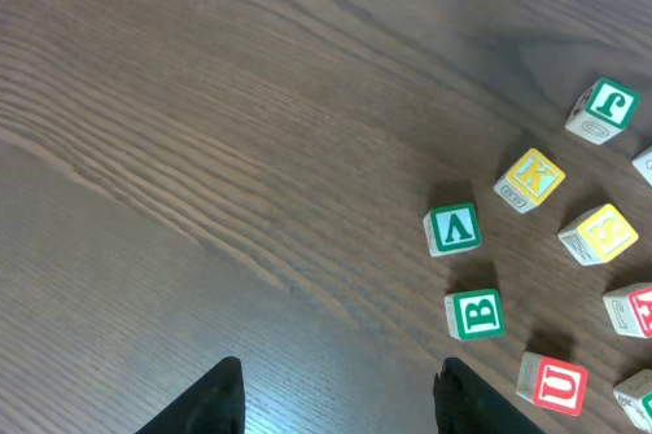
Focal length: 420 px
Q1. I need to line up with the yellow block at pixel (608, 232). How far sideways?
A: right: 18.1 centimeters
B: left: 18.1 centimeters
A1. A

Q2. Does the pale block at pixel (599, 118) appear on the left or right relative to the tool tip?
A: left
B: right
A2. B

Q3. The pale block at pixel (599, 118) — how far ahead of the fingertips along the approach axis?
A: 22.6 centimeters
B: 40.0 centimeters
C: 71.0 centimeters
D: 125.9 centimeters
A3. A

